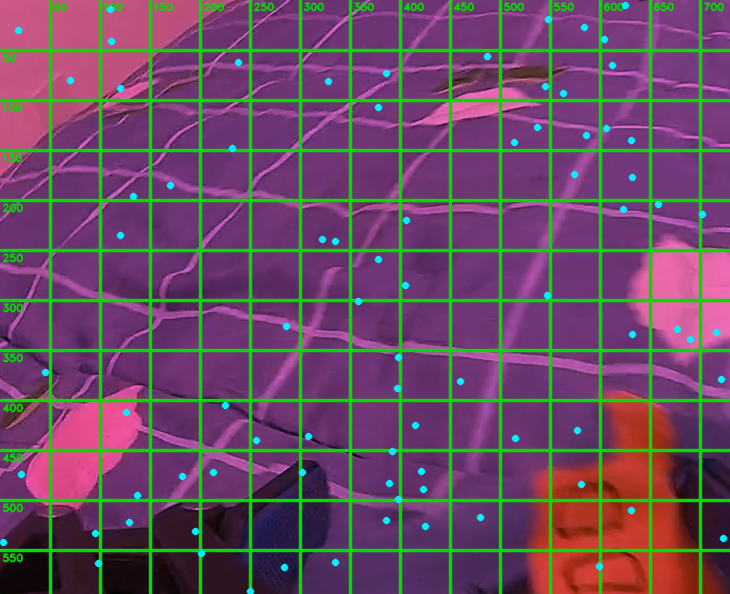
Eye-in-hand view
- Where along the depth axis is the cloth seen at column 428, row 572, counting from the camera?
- 5.2 in.
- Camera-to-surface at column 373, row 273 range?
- 9.0 in.
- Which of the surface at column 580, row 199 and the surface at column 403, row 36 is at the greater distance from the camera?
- The surface at column 403, row 36.
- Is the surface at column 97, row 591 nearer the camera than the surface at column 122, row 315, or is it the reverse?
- The surface at column 97, row 591.
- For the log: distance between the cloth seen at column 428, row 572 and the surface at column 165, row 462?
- 3.5 in.
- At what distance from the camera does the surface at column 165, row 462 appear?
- 7.3 in.
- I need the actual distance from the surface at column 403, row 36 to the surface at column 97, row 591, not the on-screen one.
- 14.8 in.
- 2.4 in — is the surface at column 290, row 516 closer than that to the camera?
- No.
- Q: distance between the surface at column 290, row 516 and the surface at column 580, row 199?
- 6.4 in.
